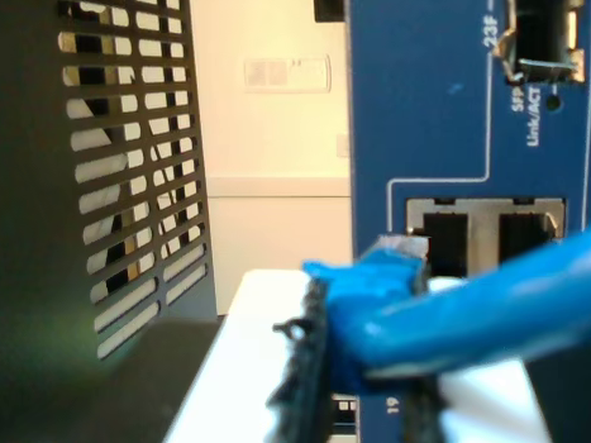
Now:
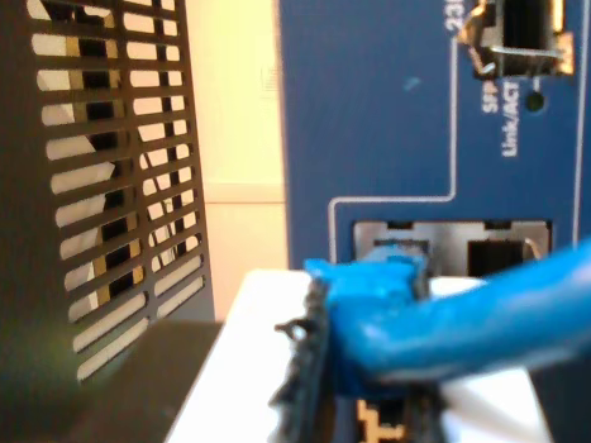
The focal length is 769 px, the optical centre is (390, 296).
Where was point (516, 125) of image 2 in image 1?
[538, 122]
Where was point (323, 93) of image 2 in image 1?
[384, 94]
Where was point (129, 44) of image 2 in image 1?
[141, 42]
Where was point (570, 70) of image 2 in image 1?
[581, 78]
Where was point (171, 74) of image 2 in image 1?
[175, 70]
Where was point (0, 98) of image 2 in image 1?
[31, 92]
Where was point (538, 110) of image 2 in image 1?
[555, 110]
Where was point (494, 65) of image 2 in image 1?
[522, 74]
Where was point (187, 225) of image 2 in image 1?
[190, 216]
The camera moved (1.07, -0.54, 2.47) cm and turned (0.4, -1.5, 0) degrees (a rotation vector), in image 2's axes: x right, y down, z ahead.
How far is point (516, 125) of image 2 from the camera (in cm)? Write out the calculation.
Match in image 1: (538, 122)
Lens distortion: small
With the camera's turn undone = (538, 122) rotated by (-0.4, 1.5, 0) degrees = (559, 127)
Parallax in x = 559 - 516 = 43 px
Pixels from centre = 559 - 390 = 169 px
Depth = (focal length × move right - pixels from centre × move ahead) / parallax = (769 × 1.07 - 169 × 2.47) / 43 = (822.83 - 417.43) / 43 = 405.4 / 43 = 9.4 cm
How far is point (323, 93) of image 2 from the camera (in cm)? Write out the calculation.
Match in image 1: (384, 94)
Lens distortion: small
With the camera's turn undone = (384, 94) rotated by (-0.4, 1.5, 0) degrees = (404, 100)
Parallax in x = 404 - 323 = 81 px
Pixels from centre = 404 - 390 = 14 px
Depth = (focal length × move right - pixels from centre × move ahead) / parallax = (769 × 1.07 - 14 × 2.47) / 81 = (822.83 - 34.58) / 81 = 788.25 / 81 = 9.7 cm
